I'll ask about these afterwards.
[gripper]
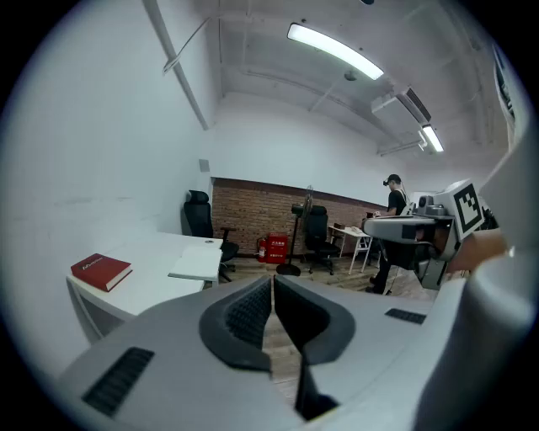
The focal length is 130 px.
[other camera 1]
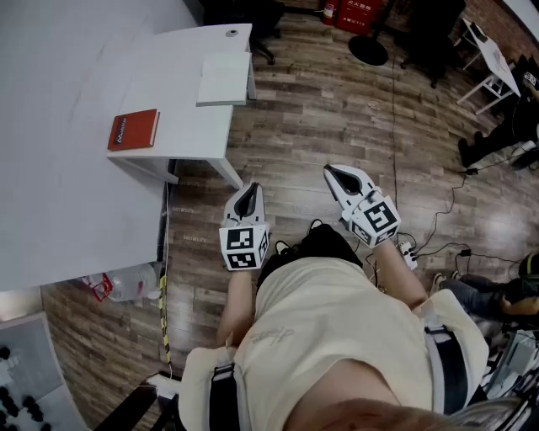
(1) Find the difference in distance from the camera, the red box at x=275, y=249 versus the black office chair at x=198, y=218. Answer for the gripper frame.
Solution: 0.65 m.
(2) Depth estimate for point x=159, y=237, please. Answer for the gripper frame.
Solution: 0.76 m.
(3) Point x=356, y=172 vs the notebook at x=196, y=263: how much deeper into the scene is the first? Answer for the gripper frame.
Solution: 1.83 m.
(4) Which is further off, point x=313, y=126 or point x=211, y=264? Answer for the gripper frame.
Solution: Point x=313, y=126.
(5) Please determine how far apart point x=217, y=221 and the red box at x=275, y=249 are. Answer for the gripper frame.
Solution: 1.11 m.
